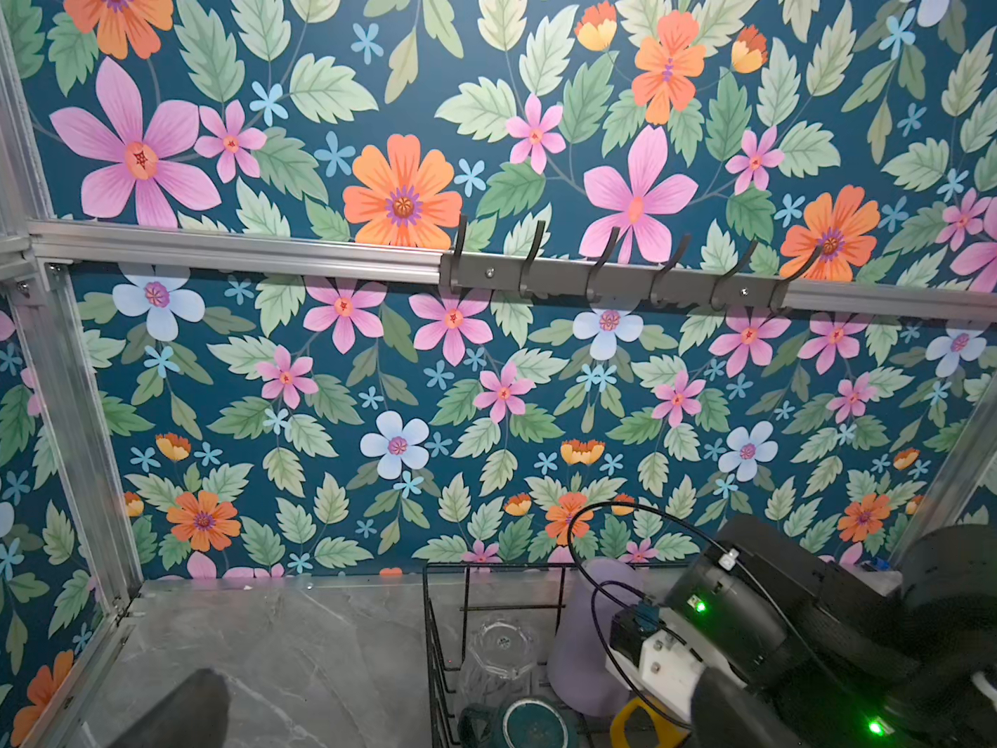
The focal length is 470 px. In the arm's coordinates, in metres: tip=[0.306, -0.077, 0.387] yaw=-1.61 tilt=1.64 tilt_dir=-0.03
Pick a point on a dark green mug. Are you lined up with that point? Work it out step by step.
Dark green mug: at (518, 739)
Where the gripper would land if it went straight down: below the picture
Offset right in the picture ≈ 0.060 m
Offset up in the picture ≈ 0.155 m
Picture right, in the arm's axes = (cos(yaw), sin(yaw)) = (cos(-1.61), sin(-1.61)) = (-0.039, -0.999)
Picture up, in the arm's axes = (-sin(yaw), cos(yaw)) = (0.999, -0.039)
Move = offset right × picture right + offset up × picture up = 0.060 × (-0.039, -0.999) + 0.155 × (0.999, -0.039) = (0.153, -0.066) m
Goal = tip + move = (0.306, -0.077) + (0.153, -0.066) = (0.459, -0.143) m
Length of the move = √(0.153² + (-0.066)²) = 0.167 m
Lined up (within 0.02 m)? 0.167 ≥ 0.02, so no
